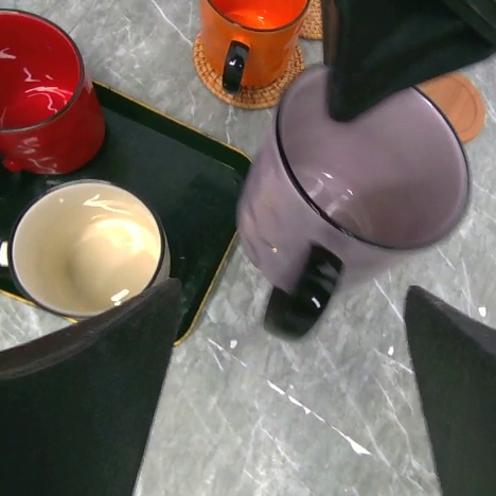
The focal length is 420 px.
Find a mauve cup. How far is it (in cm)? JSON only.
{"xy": [341, 199], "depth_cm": 22.9}
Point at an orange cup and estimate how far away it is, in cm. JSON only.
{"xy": [263, 37], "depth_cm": 31.6}
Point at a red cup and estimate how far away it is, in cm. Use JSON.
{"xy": [47, 93], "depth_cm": 33.3}
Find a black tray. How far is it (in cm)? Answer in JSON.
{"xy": [188, 175], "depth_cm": 36.6}
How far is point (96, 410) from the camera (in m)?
0.093
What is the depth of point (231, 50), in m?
0.313
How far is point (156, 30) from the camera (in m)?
0.390
